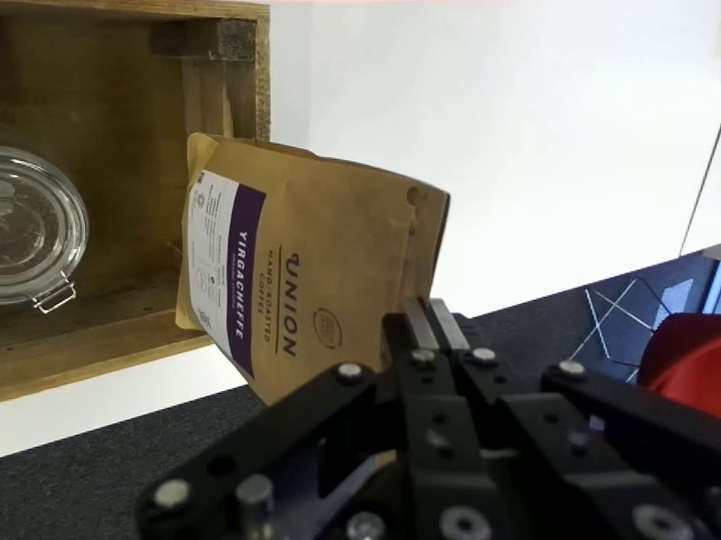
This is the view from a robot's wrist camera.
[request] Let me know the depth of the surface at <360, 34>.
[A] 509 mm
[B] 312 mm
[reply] [A]
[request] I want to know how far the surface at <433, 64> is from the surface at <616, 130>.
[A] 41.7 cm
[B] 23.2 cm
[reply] [A]
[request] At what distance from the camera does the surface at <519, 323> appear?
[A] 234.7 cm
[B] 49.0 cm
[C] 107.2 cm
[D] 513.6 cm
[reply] [A]
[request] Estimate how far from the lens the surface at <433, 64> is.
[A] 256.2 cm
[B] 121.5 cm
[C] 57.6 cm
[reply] [C]
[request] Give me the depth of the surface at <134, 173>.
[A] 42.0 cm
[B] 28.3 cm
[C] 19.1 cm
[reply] [A]
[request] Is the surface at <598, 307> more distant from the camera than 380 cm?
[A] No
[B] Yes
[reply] [A]
